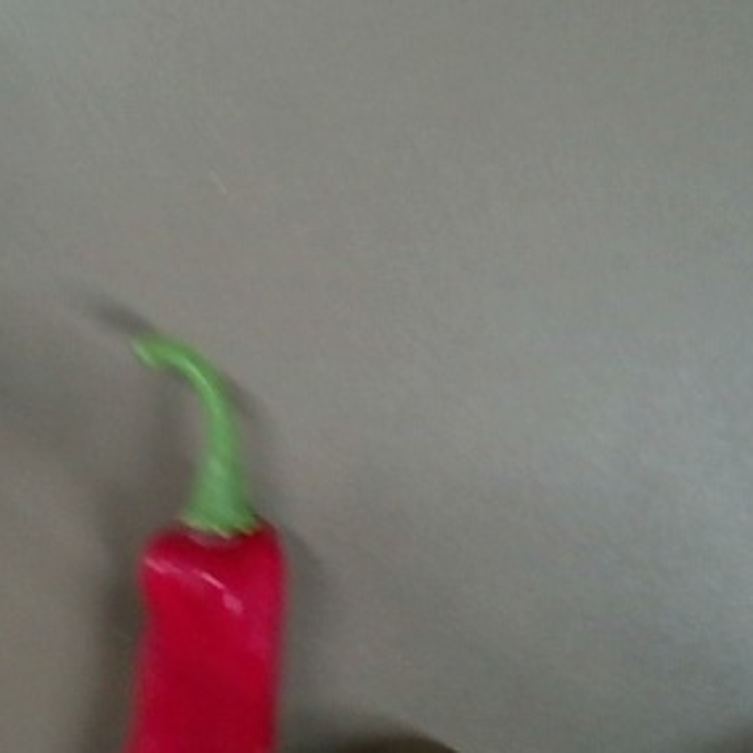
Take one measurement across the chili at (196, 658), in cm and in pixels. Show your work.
Real span ≈ 3.5 cm
Edges: (138, 652), (283, 667)
Apparent span = sqrt((283 - 138)^2 + (667 - 652)^2) = 146 px
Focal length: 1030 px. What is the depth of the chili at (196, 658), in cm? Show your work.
Distance = focal length * real span / apparent span = 1030 * 3.5 / 146 = 24.7 cm
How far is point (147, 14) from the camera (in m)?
0.25
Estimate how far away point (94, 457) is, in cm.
27.0
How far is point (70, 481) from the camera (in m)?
0.27
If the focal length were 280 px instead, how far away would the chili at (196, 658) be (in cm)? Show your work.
Distance = focal length * real span / apparent span = 280 * 3.5 / 146 = 6.7 cm
